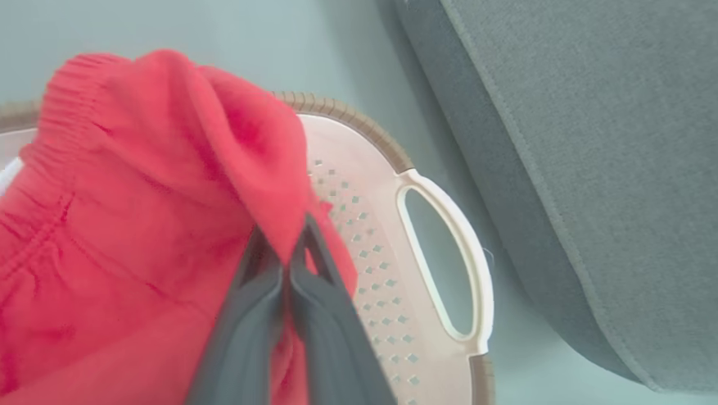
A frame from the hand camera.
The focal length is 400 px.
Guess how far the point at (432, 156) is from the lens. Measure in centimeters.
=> 50.6cm
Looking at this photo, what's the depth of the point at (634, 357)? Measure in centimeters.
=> 36.5cm
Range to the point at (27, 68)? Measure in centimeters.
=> 28.9cm
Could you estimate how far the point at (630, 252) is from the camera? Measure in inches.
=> 13.4in
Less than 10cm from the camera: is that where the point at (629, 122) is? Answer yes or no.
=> no
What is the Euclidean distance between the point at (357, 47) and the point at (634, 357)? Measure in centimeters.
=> 42.6cm
